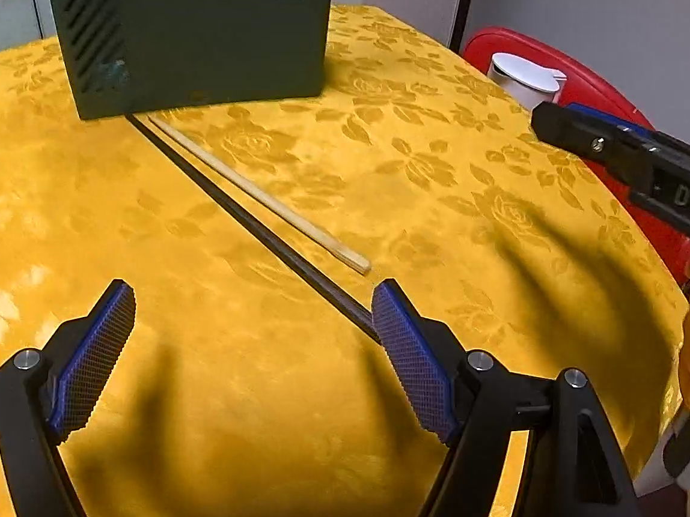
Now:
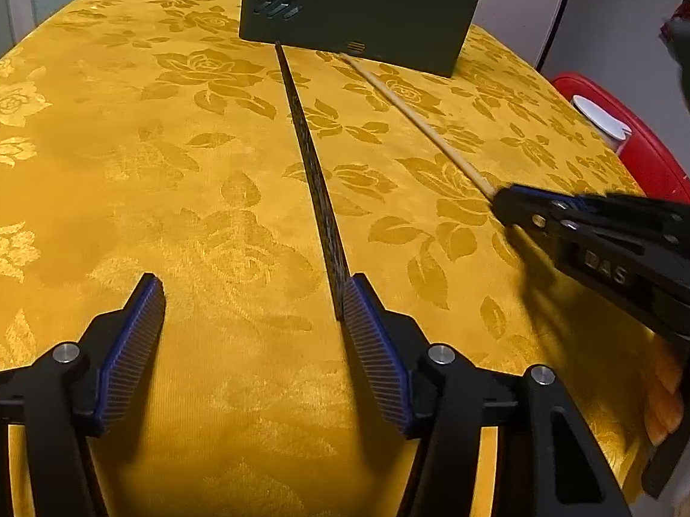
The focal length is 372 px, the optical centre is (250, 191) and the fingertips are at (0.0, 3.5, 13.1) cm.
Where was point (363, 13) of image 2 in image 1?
[195, 60]
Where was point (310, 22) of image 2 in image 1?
[145, 83]
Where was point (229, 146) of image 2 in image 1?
[48, 284]
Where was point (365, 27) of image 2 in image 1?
[204, 73]
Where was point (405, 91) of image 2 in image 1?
[252, 141]
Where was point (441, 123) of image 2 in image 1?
[291, 175]
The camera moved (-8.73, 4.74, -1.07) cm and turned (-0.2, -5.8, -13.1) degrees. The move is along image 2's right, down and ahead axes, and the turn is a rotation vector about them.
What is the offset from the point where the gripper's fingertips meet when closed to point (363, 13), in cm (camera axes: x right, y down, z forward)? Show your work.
Same point in image 1: (195, 60)
Lens distortion: too large to triangulate
Depth ≈ 27.9 cm
Right of the camera ≈ 9.7 cm
Down from the camera ≈ -15.1 cm
Offset = (right, down, depth) - fingertips = (9.7, -15.1, 27.9) - (0.0, 3.5, 13.1) = (9.7, -18.6, 14.8) cm
Is that point where the fingertips would close? no
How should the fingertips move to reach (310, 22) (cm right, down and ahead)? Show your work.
Same point in image 1: (145, 83)
Lens distortion: too large to triangulate
Depth ≈ 29.1 cm
Right of the camera ≈ 5.1 cm
Down from the camera ≈ -14.4 cm
Offset = (right, down, depth) - fingertips = (5.1, -14.4, 29.1) - (0.0, 3.5, 13.1) = (5.1, -17.9, 16.0) cm
Is that point where the fingertips would close? no
